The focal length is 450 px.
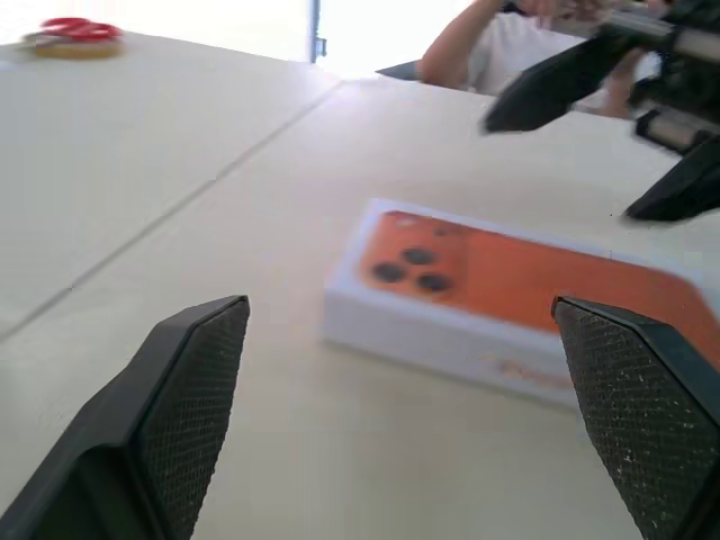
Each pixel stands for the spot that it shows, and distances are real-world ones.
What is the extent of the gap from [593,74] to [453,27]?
779mm

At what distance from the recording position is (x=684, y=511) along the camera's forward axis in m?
0.062

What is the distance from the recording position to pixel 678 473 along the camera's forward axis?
6.2 centimetres

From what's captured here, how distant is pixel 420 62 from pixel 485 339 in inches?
33.24

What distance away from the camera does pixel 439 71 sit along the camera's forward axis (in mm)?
874

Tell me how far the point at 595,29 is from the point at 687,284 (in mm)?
130

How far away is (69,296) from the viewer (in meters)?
0.210

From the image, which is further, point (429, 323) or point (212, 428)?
point (429, 323)

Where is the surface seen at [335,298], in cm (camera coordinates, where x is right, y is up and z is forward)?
(-1.1, -1.1, 18.8)

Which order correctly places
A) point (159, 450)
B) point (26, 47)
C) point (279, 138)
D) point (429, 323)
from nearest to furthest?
point (159, 450)
point (429, 323)
point (279, 138)
point (26, 47)

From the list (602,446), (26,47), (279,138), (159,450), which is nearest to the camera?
(159,450)

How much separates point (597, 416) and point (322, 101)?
0.505 meters

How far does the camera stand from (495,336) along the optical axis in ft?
0.567

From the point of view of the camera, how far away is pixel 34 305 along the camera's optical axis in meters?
0.203

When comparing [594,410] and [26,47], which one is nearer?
[594,410]

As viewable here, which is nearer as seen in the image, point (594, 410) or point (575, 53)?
point (594, 410)

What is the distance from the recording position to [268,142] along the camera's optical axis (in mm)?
400

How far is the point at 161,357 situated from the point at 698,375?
0.261 feet

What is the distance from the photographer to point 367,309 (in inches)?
7.31

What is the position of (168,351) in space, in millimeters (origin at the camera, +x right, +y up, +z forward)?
(-30, -12, 69)

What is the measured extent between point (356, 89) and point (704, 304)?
499 mm

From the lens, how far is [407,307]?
18.2 cm

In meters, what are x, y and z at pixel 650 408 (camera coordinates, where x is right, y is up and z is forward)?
(0.044, -0.021, 0.068)
